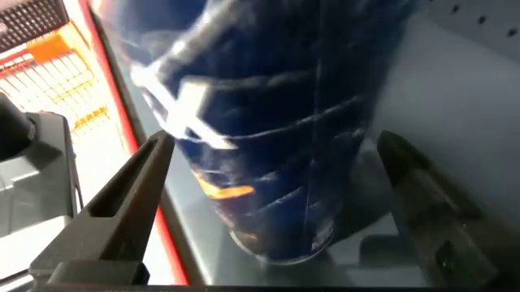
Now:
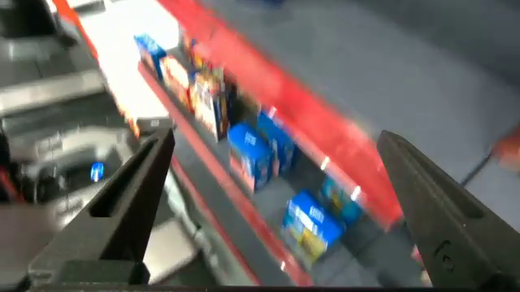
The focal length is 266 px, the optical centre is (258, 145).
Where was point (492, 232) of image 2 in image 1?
on the gripper
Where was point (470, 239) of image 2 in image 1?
on the gripper
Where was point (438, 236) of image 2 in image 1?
on the gripper
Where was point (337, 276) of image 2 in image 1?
out of view
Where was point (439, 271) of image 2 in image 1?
on the gripper
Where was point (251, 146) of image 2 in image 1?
out of view
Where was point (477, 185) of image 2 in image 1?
out of view
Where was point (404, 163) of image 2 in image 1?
on the gripper
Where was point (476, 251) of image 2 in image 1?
on the gripper
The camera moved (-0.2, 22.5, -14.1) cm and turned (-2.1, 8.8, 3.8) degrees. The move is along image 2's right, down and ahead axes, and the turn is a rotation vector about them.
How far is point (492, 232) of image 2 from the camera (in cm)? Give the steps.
In image 1: it moves with the camera, so can't triangulate
Depth by eye: about 7.0 cm
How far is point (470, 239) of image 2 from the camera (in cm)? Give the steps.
In image 1: it moves with the camera, so can't triangulate
Depth by eye: about 6.9 cm
